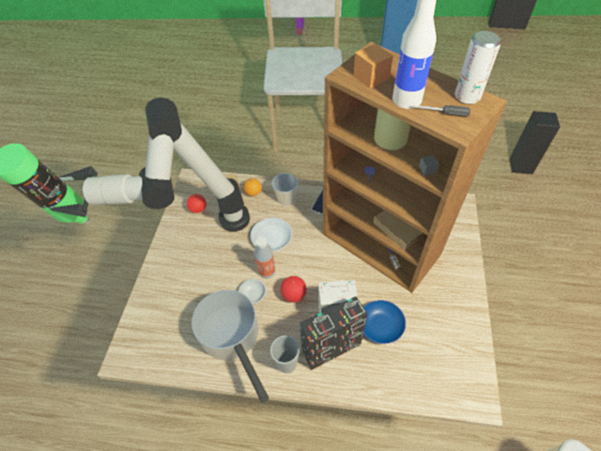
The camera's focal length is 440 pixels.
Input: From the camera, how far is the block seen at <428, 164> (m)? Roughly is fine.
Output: approx. 1.0 m
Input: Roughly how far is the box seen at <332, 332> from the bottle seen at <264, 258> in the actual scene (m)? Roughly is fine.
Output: approx. 0.3 m
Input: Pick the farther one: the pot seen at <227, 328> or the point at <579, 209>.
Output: the point at <579, 209>
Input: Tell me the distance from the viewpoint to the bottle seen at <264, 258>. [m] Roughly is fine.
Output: approx. 1.3 m
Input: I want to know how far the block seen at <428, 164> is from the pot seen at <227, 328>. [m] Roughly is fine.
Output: approx. 0.7 m
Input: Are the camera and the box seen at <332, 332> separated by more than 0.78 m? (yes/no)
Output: yes
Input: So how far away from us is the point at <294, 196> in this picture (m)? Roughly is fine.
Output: approx. 1.5 m
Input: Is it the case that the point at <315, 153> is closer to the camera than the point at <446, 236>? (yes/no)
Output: no
